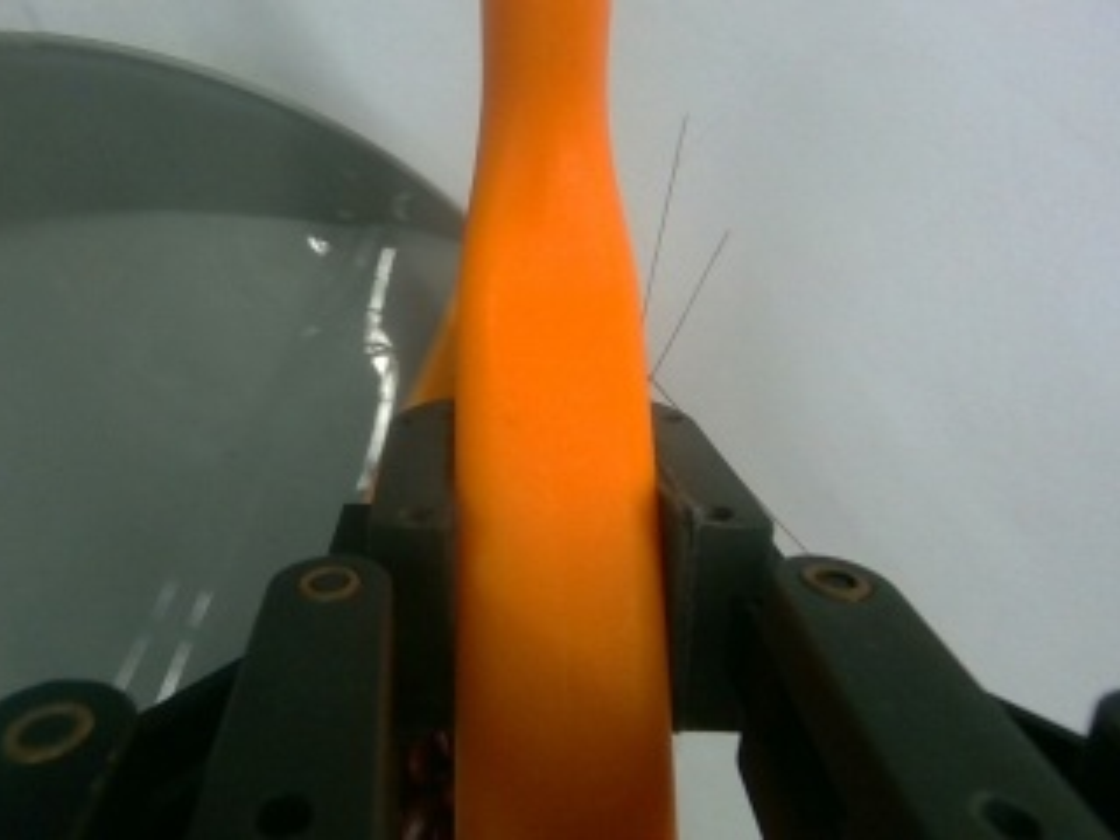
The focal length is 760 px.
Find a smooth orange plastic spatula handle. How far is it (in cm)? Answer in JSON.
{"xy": [565, 684], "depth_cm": 7.6}
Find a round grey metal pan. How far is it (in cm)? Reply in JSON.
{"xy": [89, 278], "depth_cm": 15.9}
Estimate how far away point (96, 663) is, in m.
0.140
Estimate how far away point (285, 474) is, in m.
0.150
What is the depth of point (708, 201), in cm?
16.9
